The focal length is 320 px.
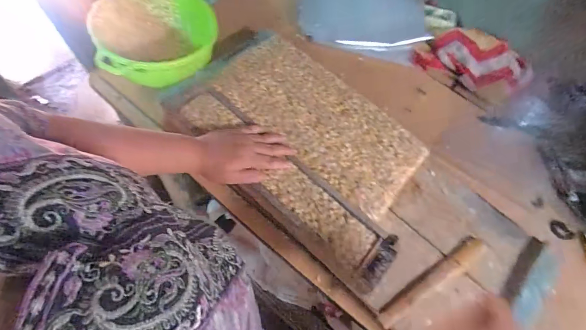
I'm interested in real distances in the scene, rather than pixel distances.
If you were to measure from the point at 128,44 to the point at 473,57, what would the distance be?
761mm

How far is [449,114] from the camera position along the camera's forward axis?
725mm

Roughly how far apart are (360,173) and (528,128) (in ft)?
1.45

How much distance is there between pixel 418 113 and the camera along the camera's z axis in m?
0.72

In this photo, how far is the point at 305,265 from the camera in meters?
0.52

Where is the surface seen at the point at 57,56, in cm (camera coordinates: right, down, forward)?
(-111.8, -51.8, 151.1)

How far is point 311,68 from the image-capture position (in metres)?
0.61

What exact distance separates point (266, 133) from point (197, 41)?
12.13 inches

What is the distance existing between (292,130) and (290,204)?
5.22 inches

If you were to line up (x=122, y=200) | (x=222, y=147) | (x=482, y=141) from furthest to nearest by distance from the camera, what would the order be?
(x=482, y=141) > (x=222, y=147) > (x=122, y=200)

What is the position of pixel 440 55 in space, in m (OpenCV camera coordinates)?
(0.348, -0.259, 0.749)

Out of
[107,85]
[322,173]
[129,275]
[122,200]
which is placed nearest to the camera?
[129,275]

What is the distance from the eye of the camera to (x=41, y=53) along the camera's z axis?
147.8cm

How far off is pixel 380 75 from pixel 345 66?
0.08m

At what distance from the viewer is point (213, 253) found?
1.100ft

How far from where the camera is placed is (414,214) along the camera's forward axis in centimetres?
53.2

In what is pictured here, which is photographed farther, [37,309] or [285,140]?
[285,140]

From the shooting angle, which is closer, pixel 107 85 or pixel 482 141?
pixel 107 85

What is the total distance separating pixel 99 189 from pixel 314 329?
1.08 m

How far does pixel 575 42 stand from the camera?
2.492 feet

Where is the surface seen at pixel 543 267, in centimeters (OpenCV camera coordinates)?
(40.2, 16.5, 50.9)

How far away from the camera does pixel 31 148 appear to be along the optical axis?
8.84 inches
